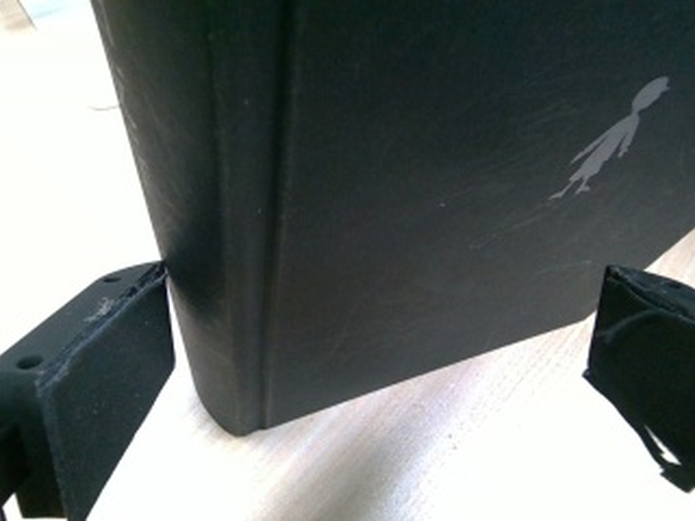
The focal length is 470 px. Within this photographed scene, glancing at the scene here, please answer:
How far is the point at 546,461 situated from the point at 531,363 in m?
0.036

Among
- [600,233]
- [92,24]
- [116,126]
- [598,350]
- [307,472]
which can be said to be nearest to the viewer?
[598,350]

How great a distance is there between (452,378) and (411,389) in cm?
1.7

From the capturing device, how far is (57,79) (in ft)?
0.742

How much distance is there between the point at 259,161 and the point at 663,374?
0.247 feet

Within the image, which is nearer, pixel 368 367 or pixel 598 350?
pixel 598 350

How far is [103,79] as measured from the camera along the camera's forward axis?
0.230 m

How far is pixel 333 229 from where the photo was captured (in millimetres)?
72

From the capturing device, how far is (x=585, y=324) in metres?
0.197

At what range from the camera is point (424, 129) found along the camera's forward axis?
0.209 feet

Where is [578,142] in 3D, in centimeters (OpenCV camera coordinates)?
(4.0, -2.0, 8.2)

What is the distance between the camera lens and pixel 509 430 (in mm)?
166

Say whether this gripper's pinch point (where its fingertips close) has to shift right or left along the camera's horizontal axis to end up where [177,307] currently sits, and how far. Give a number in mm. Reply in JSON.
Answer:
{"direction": "left", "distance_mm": 44}

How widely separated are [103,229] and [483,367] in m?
0.157

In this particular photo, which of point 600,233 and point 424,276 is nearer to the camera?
point 424,276

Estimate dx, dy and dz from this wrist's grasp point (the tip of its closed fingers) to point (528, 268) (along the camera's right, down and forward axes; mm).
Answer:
(39, -6, 7)

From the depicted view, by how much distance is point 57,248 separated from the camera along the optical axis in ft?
0.578

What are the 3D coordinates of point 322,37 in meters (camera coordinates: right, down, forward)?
(-0.003, -0.023, 0.048)

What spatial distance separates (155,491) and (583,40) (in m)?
0.152

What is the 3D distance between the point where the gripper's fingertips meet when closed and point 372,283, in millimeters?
26

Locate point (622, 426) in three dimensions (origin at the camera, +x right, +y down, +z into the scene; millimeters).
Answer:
(101, 61, 174)

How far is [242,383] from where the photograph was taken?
10.0 cm

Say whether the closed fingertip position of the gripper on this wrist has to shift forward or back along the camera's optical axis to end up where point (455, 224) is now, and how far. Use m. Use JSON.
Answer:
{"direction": "back", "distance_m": 0.029}

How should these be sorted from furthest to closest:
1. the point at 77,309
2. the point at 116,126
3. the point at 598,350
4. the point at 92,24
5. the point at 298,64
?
the point at 92,24
the point at 116,126
the point at 598,350
the point at 77,309
the point at 298,64

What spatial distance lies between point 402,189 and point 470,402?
121 millimetres

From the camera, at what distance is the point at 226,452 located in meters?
0.147

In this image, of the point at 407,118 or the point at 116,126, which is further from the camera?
the point at 116,126
